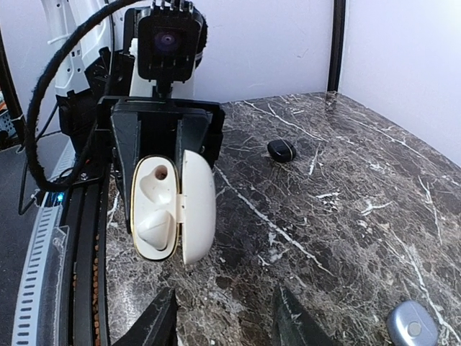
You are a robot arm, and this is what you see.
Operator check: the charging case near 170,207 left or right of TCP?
For the charging case near 170,207, it's left.
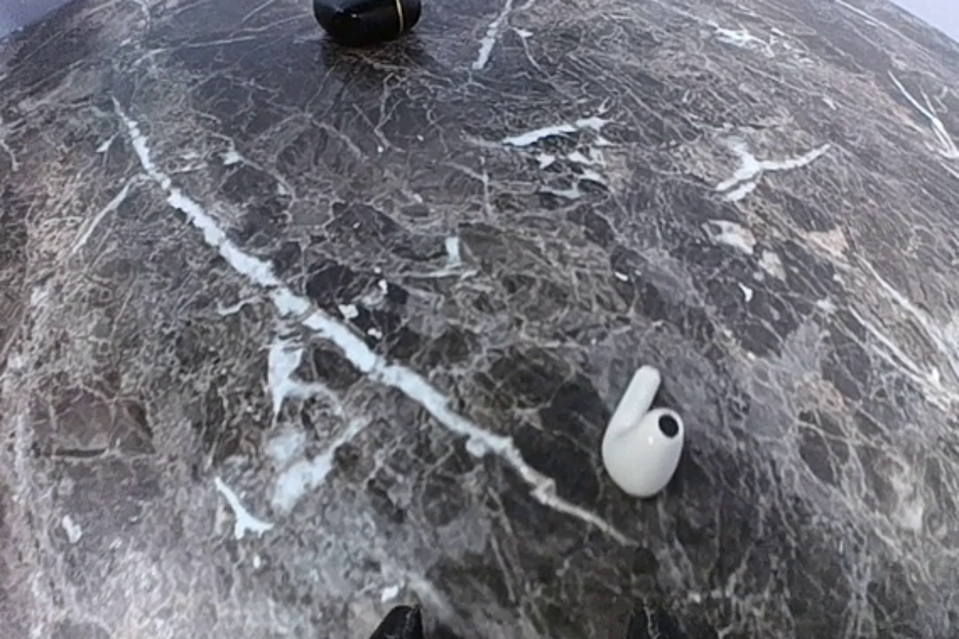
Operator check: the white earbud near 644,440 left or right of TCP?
For the white earbud near 644,440, it's right.
